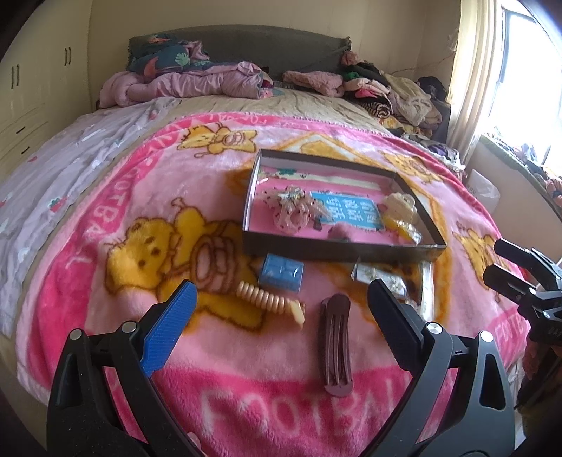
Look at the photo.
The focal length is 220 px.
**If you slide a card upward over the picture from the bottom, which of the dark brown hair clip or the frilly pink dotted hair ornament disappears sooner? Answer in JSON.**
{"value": "the dark brown hair clip"}

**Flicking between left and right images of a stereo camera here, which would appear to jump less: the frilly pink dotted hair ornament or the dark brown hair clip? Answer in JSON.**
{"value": "the frilly pink dotted hair ornament"}

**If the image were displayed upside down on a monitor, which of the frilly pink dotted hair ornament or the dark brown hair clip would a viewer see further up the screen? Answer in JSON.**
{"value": "the dark brown hair clip"}

